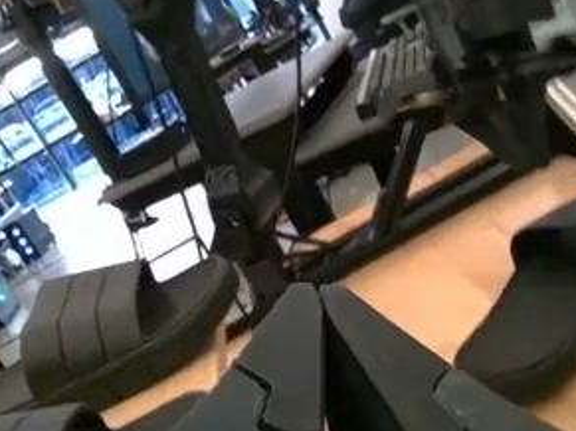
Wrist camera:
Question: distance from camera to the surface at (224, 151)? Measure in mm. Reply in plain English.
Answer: Roughly 676 mm.

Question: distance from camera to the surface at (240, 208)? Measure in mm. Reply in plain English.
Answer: Roughly 686 mm.

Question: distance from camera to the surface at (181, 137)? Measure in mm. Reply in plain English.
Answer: Roughly 1248 mm.

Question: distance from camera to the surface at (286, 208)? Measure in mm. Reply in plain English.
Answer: Roughly 1026 mm.

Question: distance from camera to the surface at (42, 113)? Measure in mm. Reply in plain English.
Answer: Roughly 5444 mm.

